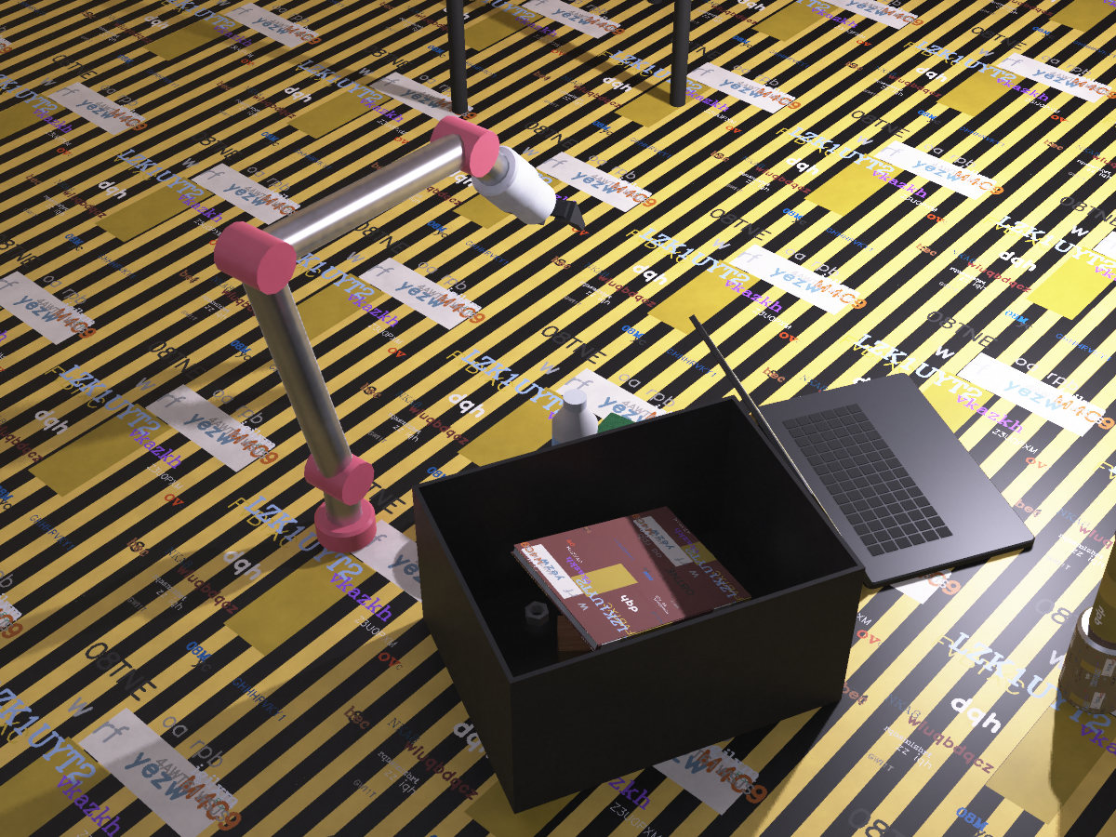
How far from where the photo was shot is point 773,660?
1721 millimetres

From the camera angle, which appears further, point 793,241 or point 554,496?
point 793,241

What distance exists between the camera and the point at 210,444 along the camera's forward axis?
7.044 feet

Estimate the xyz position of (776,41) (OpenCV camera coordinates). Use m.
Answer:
(0.404, -0.698, 2.964)

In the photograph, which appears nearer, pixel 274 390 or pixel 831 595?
pixel 831 595

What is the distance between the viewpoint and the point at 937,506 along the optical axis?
6.694 ft

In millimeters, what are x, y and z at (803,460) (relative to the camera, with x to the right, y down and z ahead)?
(322, 56, 2104)

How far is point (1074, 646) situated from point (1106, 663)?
0.134 feet

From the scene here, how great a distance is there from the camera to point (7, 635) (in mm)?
1898

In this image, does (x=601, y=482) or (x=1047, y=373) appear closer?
(x=601, y=482)

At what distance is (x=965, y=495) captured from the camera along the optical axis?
2.06 m

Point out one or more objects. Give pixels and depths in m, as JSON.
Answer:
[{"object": "book", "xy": [629, 577], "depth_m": 1.788}, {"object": "nut", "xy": [537, 609], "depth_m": 1.917}]

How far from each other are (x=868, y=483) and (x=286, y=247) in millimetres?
842

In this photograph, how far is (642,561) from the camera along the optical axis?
1818 millimetres

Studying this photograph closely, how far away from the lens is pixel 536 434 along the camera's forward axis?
7.087 feet

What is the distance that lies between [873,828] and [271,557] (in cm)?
79.6

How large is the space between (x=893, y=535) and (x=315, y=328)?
2.899 feet

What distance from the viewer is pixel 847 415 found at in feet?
7.12
